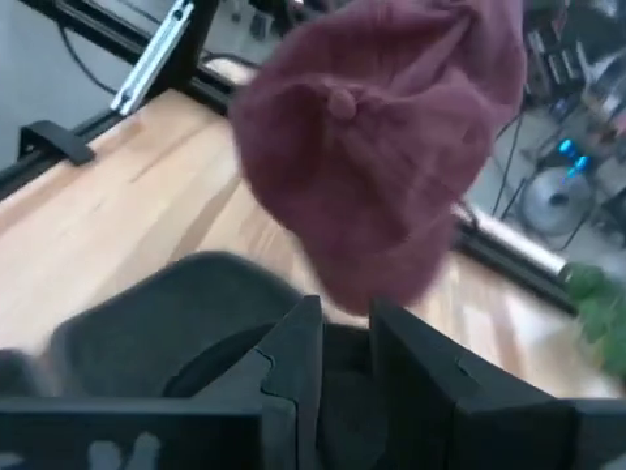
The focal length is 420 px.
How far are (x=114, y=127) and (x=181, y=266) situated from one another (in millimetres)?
206

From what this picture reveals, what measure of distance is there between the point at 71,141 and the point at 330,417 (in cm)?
32.6

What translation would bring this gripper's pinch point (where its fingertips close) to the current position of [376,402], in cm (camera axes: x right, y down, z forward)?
(3.9, 10.6, 20.6)

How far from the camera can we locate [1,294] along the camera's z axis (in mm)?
266

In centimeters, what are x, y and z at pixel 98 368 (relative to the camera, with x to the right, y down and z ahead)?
(-12.9, 8.0, 24.9)

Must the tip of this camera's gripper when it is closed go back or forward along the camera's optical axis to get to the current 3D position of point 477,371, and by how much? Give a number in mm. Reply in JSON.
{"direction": "back", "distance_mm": 43}

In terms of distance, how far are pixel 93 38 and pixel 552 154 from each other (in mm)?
3873

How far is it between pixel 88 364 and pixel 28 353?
4.1cm

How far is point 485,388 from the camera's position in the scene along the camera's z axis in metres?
0.061

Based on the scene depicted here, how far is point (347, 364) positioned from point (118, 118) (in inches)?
13.88

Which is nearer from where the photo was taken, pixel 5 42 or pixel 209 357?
pixel 209 357

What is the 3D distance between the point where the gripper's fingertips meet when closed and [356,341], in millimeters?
210

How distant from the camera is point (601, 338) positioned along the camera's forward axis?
1.621ft

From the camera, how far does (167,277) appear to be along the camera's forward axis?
0.320 m

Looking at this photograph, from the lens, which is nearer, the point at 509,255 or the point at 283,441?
the point at 283,441

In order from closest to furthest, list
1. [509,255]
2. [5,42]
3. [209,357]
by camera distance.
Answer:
[209,357]
[509,255]
[5,42]

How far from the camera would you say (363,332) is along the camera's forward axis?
0.312m

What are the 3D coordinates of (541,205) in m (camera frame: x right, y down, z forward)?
(1.768, -0.226, 3.289)

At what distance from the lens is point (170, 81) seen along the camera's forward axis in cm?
53.5

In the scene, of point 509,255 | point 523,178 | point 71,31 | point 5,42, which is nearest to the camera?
point 71,31

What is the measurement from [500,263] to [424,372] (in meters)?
0.617

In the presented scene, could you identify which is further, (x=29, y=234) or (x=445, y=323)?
(x=445, y=323)

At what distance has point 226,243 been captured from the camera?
400 mm

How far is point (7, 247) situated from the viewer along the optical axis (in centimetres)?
29.0

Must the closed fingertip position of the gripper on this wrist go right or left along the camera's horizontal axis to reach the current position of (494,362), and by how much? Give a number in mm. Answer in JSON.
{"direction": "right", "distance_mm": 197}

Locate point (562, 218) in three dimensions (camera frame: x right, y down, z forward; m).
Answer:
(1.909, -0.124, 3.253)

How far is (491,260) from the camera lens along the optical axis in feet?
2.059
